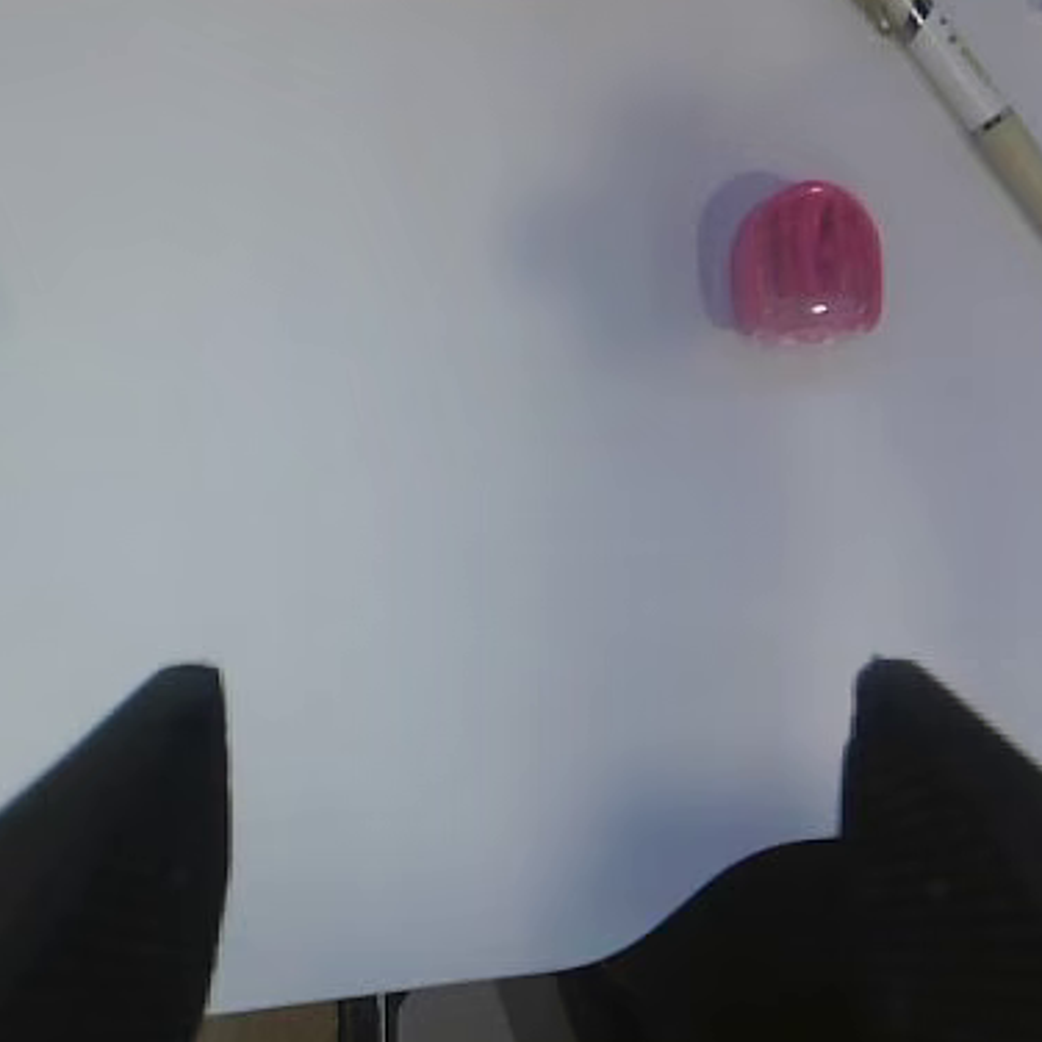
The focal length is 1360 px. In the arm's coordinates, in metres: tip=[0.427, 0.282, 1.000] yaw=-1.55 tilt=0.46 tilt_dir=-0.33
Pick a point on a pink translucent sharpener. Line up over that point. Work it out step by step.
Pink translucent sharpener: at (810, 267)
Spot straight below the gripper: (375, 582)
Offset right in the picture ≈ 0.109 m
Offset up in the picture ≈ 0.081 m
Picture right, in the arm's axes = (cos(yaw), sin(yaw)) = (cos(-1.55), sin(-1.55)) = (0.021, -1.000)
Picture up, in the arm's axes = (-sin(yaw), cos(yaw)) = (1.000, 0.021)
Move = offset right · picture right + offset up · picture up = 0.109 · (0.021, -1.000) + 0.081 · (1.000, 0.021) = (0.083, -0.107) m
New position = tip + move = (0.427, 0.282) + (0.083, -0.107) = (0.510, 0.175) m
Length of the move = √(0.083² + (-0.107)²) = 0.135 m
Lined up to begin with (within 0.02 m)? 0.135 ≥ 0.02, so no
